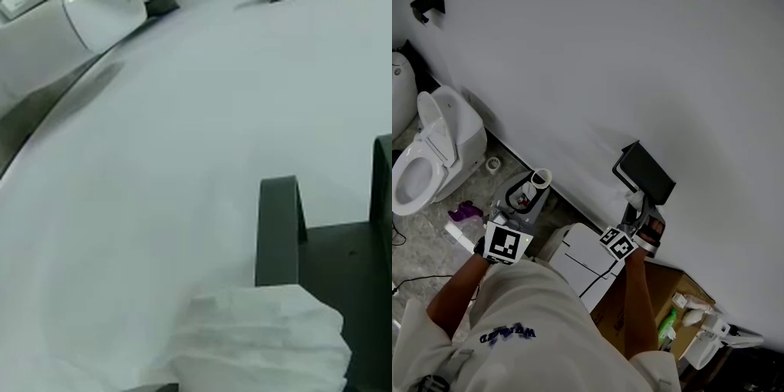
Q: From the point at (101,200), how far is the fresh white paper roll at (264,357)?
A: 386mm
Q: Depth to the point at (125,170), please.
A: 430mm
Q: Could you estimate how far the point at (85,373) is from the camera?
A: 228mm
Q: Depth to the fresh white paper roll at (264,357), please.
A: 63mm
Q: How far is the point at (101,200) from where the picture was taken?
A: 411mm
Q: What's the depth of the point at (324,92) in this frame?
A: 320mm
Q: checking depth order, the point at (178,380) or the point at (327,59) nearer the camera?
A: the point at (178,380)
